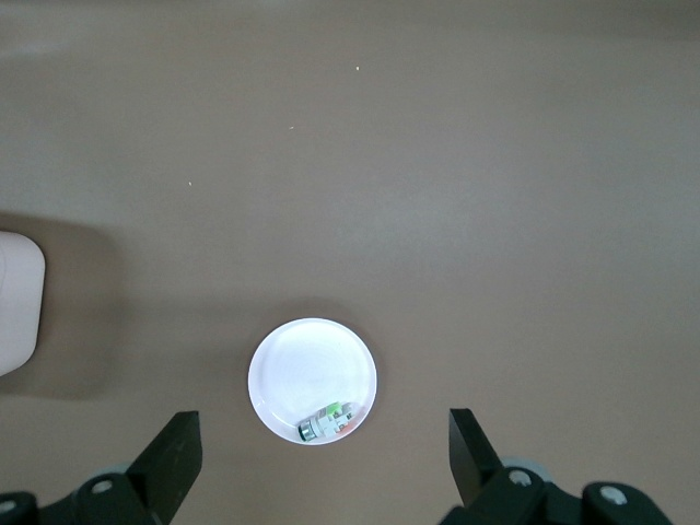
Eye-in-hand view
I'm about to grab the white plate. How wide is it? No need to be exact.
186 mm
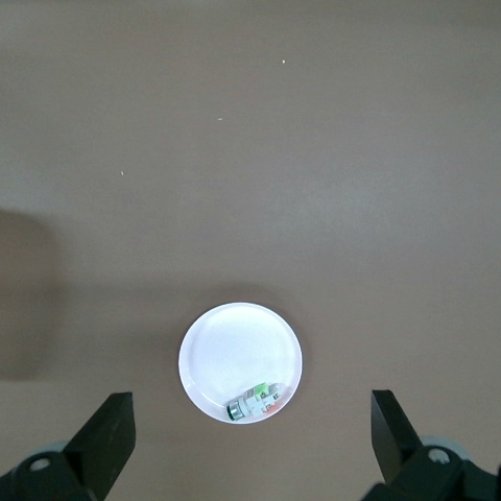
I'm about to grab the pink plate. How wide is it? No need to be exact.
185 mm
